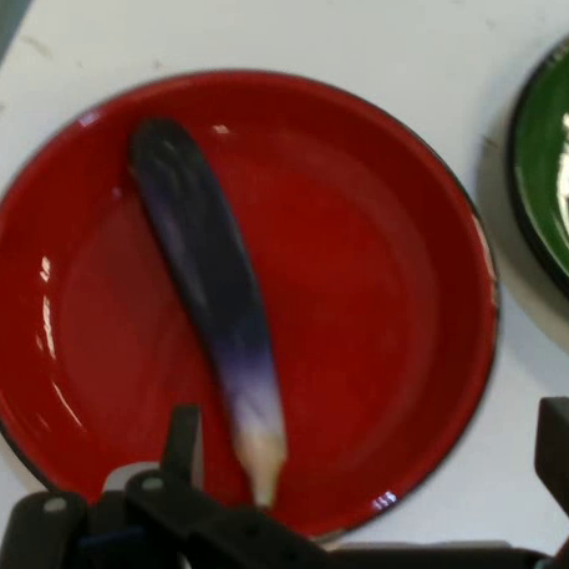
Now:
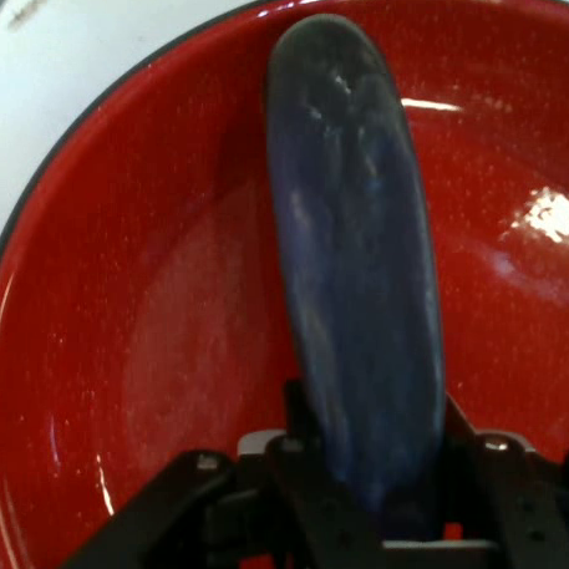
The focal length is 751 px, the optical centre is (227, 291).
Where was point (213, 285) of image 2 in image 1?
[116, 257]
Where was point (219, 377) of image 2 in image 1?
[123, 306]
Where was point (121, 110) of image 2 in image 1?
[48, 160]
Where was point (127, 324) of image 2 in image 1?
[67, 283]
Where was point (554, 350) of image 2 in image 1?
[313, 268]
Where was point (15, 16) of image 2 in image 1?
out of view
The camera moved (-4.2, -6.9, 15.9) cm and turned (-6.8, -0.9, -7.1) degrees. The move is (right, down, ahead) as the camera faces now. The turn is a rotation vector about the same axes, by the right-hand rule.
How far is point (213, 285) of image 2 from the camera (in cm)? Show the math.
Same point in image 1: (116, 257)
Lens distortion: small
Corrected for the turn = (116, 257) rotated by (6.8, 0.9, 7.1) degrees = (137, 154)
Disparity in y = 154 - 285 = -131 px
Pixels from centre = 154 - 291 = -137 px
Depth = (focal length * move down - pixels from centre * move ahead) / disparity = (751 * (-6.9) - (-137) * 15.9) / (-131) = (-5181.9 - (-2178.3)) / (-131) = -3003.6 / (-131) = 22.9 cm
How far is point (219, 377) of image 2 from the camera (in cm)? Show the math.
Same point in image 1: (123, 306)
Lens distortion: small
Corrected for the turn = (123, 306) rotated by (6.8, 0.9, 7.1) degrees = (139, 205)
Disparity in y = 205 - 377 = -172 px
Pixels from centre = 205 - 291 = -86 px
Depth = (focal length * move down - pixels from centre * move ahead) / disparity = (751 * (-6.9) - (-86) * 15.9) / (-172) = (-5181.9 - (-1367.4)) / (-172) = -3814.5 / (-172) = 22.2 cm
